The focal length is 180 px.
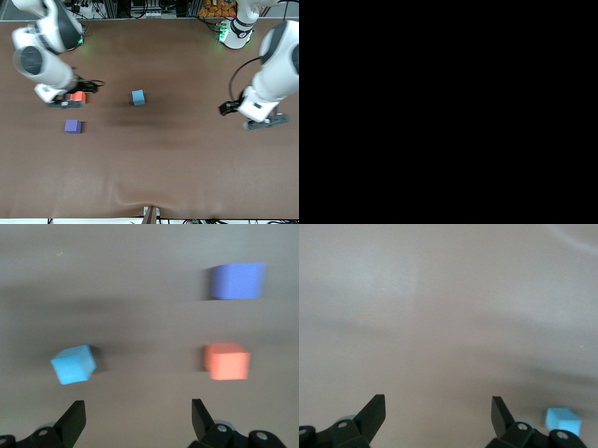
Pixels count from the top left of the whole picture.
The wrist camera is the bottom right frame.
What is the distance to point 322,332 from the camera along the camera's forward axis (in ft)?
1.632

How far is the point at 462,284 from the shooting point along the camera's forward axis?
0.468 meters

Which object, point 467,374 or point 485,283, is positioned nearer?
point 485,283

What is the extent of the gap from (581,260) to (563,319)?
151mm

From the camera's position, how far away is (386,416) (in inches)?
21.82

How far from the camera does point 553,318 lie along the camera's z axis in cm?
48.5

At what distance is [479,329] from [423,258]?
0.232m

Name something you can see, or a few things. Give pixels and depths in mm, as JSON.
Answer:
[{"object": "blue block", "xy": [563, 420], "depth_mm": 503}]

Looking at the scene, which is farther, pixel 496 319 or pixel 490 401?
pixel 490 401

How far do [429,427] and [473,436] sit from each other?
0.460ft

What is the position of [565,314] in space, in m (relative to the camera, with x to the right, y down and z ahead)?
(0.311, -0.063, 0.483)

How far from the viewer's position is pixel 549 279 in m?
0.463

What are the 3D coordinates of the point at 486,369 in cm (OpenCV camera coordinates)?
(10.6, 9.1, 51.8)

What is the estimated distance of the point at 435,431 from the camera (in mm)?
564

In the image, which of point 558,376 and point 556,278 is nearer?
point 556,278

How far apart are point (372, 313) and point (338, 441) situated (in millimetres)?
438

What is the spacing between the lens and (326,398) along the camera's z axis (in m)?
0.542

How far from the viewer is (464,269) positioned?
0.460 meters
